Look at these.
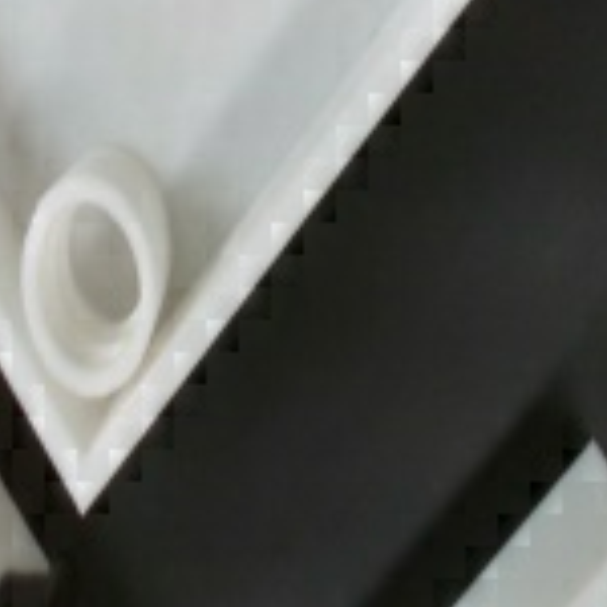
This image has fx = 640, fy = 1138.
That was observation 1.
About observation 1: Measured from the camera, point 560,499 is 19.9 cm away.
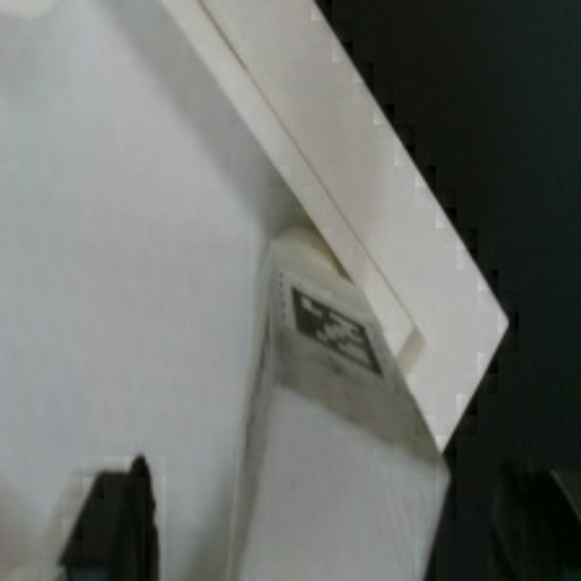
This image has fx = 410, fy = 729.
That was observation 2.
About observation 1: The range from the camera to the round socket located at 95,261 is 18.8 cm.
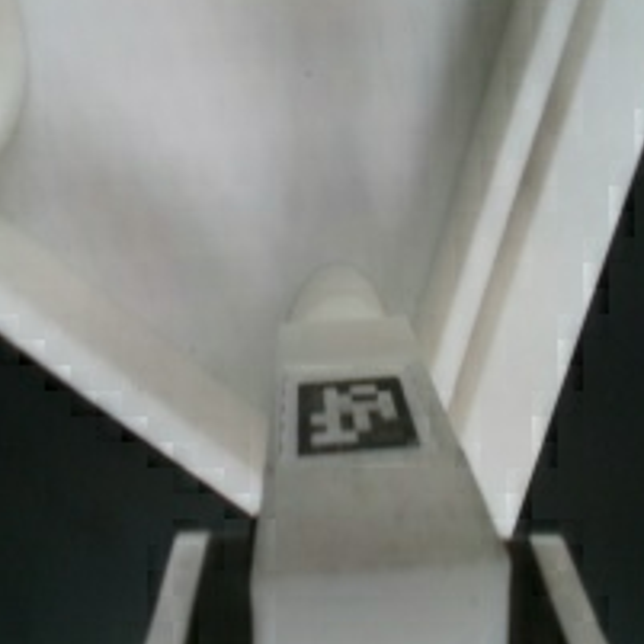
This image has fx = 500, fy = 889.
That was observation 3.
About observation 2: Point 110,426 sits 15.9 cm from the camera.
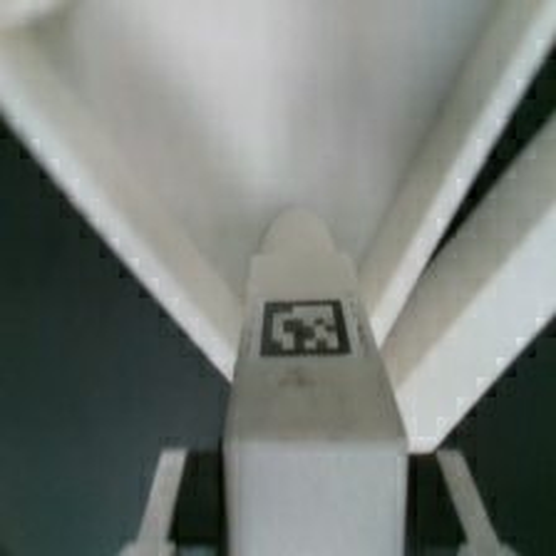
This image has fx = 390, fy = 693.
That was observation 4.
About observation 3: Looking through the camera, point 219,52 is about 14.6 cm away.
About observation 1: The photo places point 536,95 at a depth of 18.6 cm.
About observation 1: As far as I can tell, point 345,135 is 15.9 cm from the camera.
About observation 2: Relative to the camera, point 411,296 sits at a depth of 13.3 cm.
